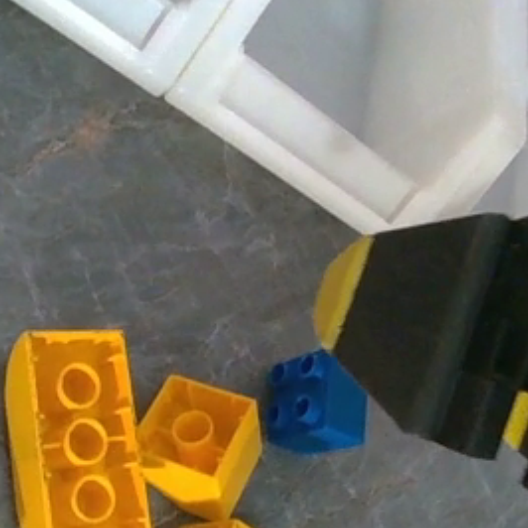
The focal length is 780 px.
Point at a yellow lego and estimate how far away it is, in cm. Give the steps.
Position in the image: (70, 397)
Edges: (9, 453), (135, 437)
Span in the image = sqrt((135 - 9)**2 + (453 - 437)**2) = 127 px
Real span ~ 3.5 cm
Depth = focal length * real span / span in the image = 780 * 3.5 / 127 = 21.5 cm
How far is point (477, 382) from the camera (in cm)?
19.1
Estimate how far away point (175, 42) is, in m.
0.260
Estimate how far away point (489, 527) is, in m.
0.355
